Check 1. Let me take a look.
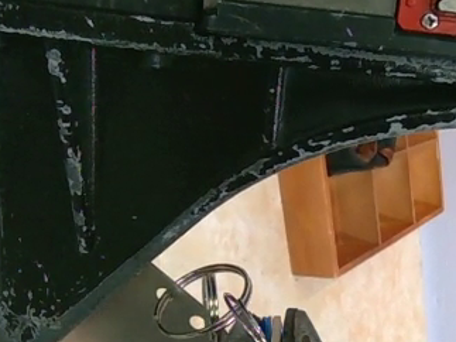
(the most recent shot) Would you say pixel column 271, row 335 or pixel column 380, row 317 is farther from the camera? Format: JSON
{"value": "pixel column 380, row 317"}
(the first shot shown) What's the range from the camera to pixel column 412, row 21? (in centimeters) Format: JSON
{"value_cm": 9.0}
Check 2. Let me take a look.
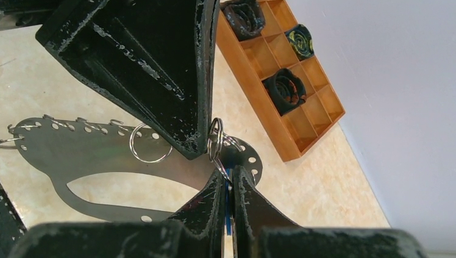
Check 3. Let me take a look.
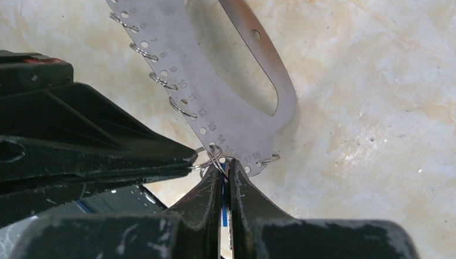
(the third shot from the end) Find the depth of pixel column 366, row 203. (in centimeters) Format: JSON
{"value_cm": 59.5}
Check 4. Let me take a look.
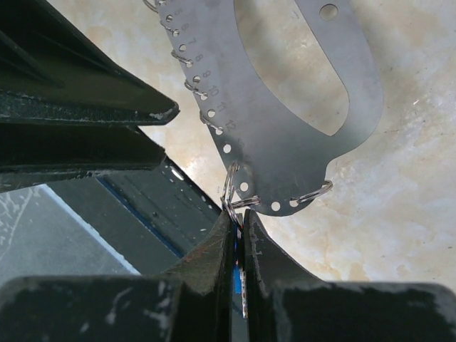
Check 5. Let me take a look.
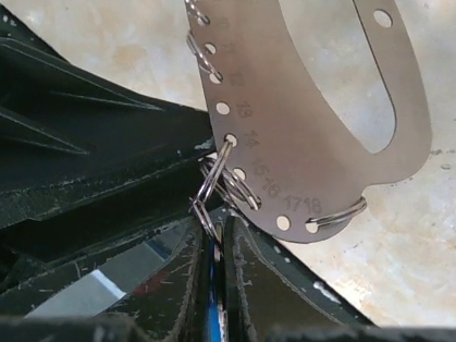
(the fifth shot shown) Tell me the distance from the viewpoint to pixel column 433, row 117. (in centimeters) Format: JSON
{"value_cm": 20.0}
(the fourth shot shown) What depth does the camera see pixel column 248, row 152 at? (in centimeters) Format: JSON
{"value_cm": 14.8}
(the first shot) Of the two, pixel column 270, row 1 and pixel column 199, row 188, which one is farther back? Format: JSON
{"value": "pixel column 199, row 188"}
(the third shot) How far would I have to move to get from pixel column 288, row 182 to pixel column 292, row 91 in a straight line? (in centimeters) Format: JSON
{"value_cm": 6.9}
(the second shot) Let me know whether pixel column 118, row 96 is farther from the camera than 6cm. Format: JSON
{"value": true}
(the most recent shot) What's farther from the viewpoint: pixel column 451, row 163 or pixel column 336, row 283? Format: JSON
{"value": "pixel column 336, row 283"}
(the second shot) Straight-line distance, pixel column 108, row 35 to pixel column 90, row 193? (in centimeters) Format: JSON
{"value_cm": 28.0}
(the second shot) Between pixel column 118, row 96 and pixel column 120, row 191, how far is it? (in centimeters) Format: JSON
{"value_cm": 26.7}
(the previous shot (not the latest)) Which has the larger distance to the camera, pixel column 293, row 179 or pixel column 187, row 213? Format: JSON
{"value": "pixel column 187, row 213"}
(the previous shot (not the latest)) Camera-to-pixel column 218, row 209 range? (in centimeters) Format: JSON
{"value_cm": 23.7}
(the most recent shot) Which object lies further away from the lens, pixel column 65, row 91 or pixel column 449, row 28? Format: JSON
{"value": "pixel column 449, row 28"}
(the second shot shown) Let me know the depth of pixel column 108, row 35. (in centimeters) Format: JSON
{"value_cm": 10.9}
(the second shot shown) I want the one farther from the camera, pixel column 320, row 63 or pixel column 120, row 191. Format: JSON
{"value": "pixel column 320, row 63"}
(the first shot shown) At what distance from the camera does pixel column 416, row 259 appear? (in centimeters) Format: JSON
{"value_cm": 77.5}
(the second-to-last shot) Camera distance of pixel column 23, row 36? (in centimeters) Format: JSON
{"value_cm": 10.9}
